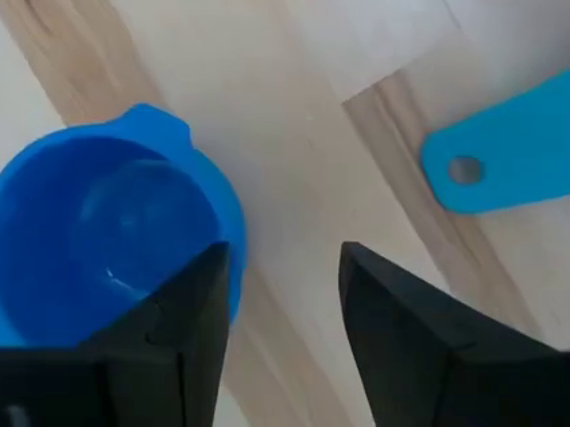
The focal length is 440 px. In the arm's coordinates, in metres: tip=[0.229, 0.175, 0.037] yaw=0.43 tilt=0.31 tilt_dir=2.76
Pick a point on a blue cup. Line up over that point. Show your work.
Blue cup: at (93, 252)
Where the gripper would land: (303, 221)
Offset right in the image ≈ -0.071 m
Offset up in the image ≈ -0.010 m
Image right, in the arm's axes = (cos(yaw), sin(yaw)) = (cos(0.43), sin(0.43)) = (0.909, 0.417)
Image up, in the arm's axes = (-sin(yaw), cos(yaw)) = (-0.417, 0.909)
Move = offset right × image right + offset up × image up = -0.071 × (0.909, 0.417) + (-0.010) × (-0.417, 0.909) = (-0.060, -0.039) m
Goal = tip + move = (0.229, 0.175) + (-0.060, -0.039) = (0.169, 0.136) m
Length of the move = √((-0.060)² + (-0.039)²) = 0.072 m
Lined up before moving (within 0.02 m)? 0.072 ≥ 0.02, so no
